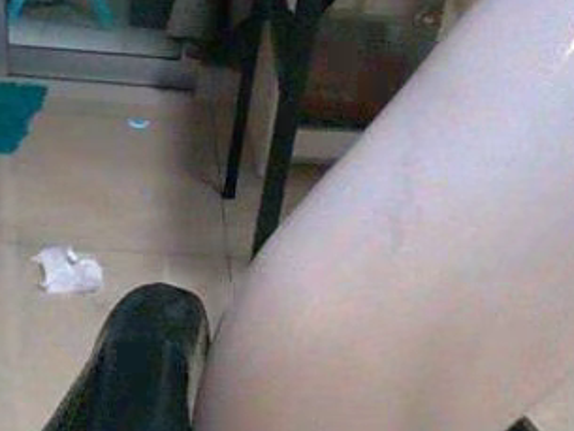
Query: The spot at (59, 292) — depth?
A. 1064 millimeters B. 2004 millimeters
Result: A. 1064 millimeters
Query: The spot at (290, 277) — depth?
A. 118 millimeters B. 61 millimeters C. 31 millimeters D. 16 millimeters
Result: B. 61 millimeters
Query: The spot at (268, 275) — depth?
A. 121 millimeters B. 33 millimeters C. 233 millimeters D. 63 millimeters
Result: D. 63 millimeters
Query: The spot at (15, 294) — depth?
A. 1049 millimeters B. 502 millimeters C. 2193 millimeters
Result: A. 1049 millimeters
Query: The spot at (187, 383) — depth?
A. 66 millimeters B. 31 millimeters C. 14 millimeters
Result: A. 66 millimeters
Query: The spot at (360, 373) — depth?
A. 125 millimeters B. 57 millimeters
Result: B. 57 millimeters
